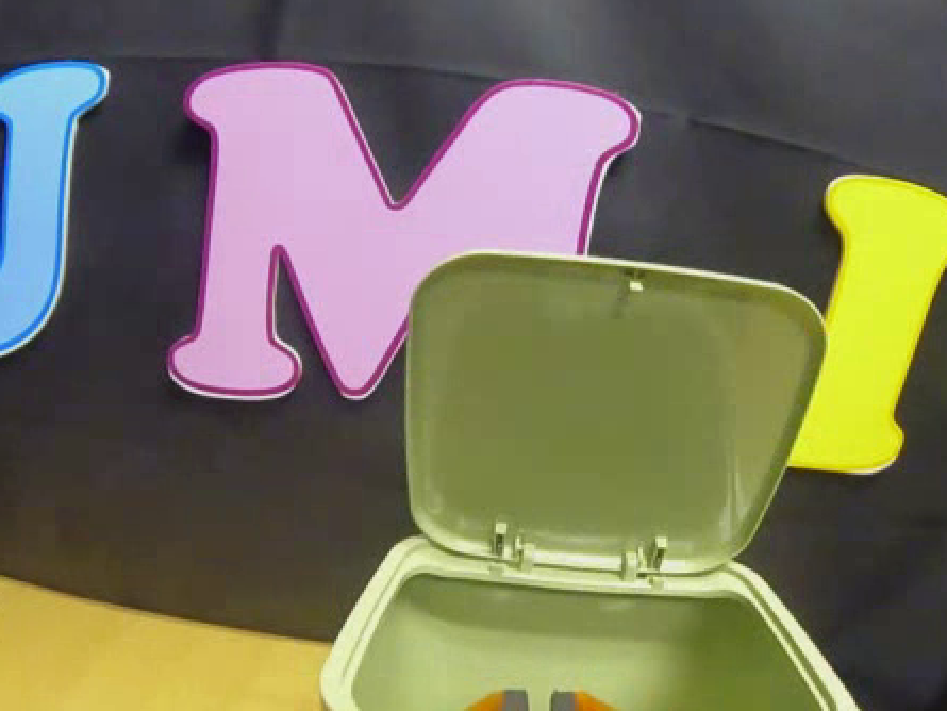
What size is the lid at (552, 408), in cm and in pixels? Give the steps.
Actual size ~ 18.6 cm
Edges: (407, 395), (796, 432)
Apparent size = sqrt((796 - 407)**2 + (432 - 395)**2) = 391 px
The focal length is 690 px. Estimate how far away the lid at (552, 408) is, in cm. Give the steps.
Depth = focal length * actual size / apparent size = 690 * 18.6 / 391 = 32.8 cm
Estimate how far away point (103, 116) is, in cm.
42.0
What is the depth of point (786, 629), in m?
0.275
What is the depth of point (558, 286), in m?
0.282
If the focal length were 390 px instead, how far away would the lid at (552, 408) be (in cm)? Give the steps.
Depth = focal length * actual size / apparent size = 390 * 18.6 / 391 = 18.6 cm
